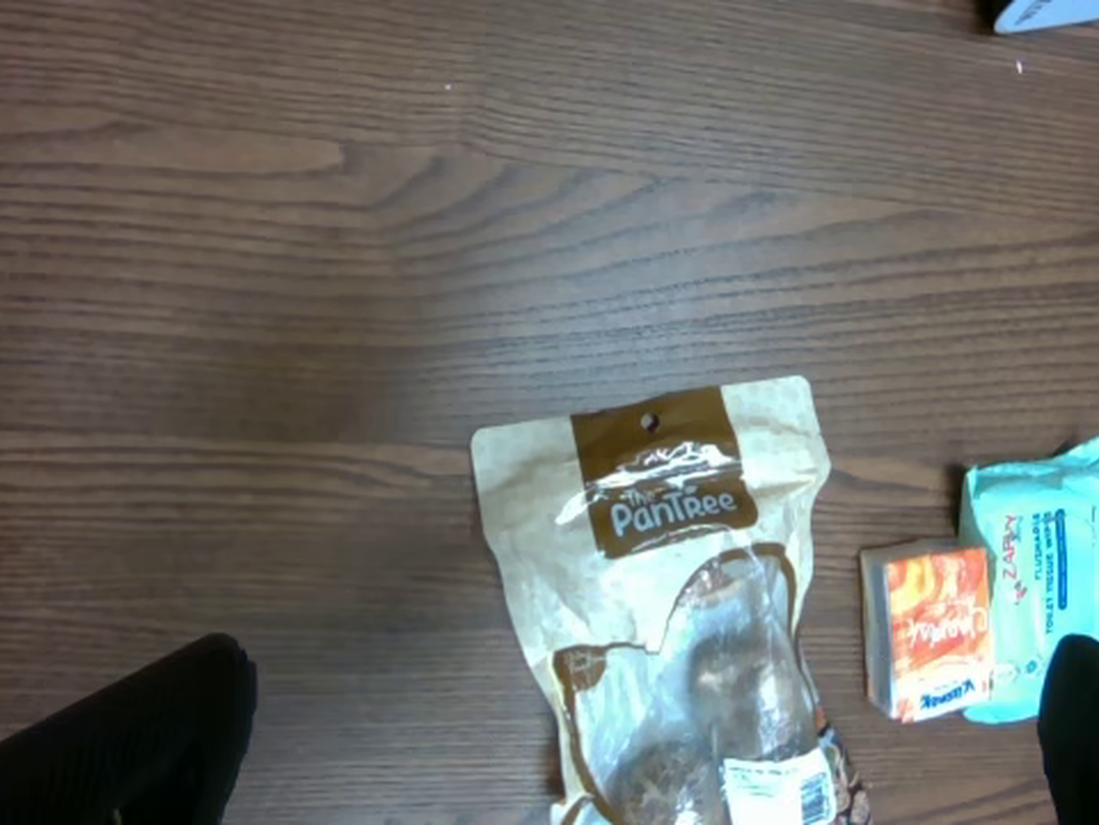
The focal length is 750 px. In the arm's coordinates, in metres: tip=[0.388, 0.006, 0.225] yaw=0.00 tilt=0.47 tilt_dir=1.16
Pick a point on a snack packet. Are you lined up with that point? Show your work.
Snack packet: pixel (644, 496)
Spot straight below the gripper: (524, 479)
Error right in the image ≈ 0.048 m
Error up in the image ≈ -0.005 m
Image right, in the arm's axes = (cos(yaw), sin(yaw)) = (cos(0.00), sin(0.00)) = (1.000, 0.000)
Image up, in the arm's axes = (-sin(yaw), cos(yaw)) = (0.000, 1.000)
Move = error right × image right + error up × image up = 0.048 × (1.000, 0.000) + (-0.005) × (0.000, 1.000) = (0.048, -0.005) m
New position = tip + move = (0.388, 0.006) + (0.048, -0.005) = (0.436, 0.001) m
Length of the move = √(0.048² + (-0.005)²) = 0.048 m
Lined up (within 0.02 m)? 0.048 ≥ 0.02, so no
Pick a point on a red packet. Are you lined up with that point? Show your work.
Red packet: pixel (923, 580)
Spot straight below the gripper: (524, 479)
Error right in the image ≈ 0.177 m
Error up in the image ≈ -0.045 m
Image right, in the arm's axes = (cos(yaw), sin(yaw)) = (cos(0.00), sin(0.00)) = (1.000, 0.000)
Image up, in the arm's axes = (-sin(yaw), cos(yaw)) = (0.000, 1.000)
Move = error right × image right + error up × image up = 0.177 × (1.000, 0.000) + (-0.045) × (0.000, 1.000) = (0.177, -0.045) m
New position = tip + move = (0.388, 0.006) + (0.177, -0.045) = (0.565, -0.039) m
Length of the move = √(0.177² + (-0.045)²) = 0.183 m
Lined up (within 0.02 m)? 0.183 ≥ 0.02, so no
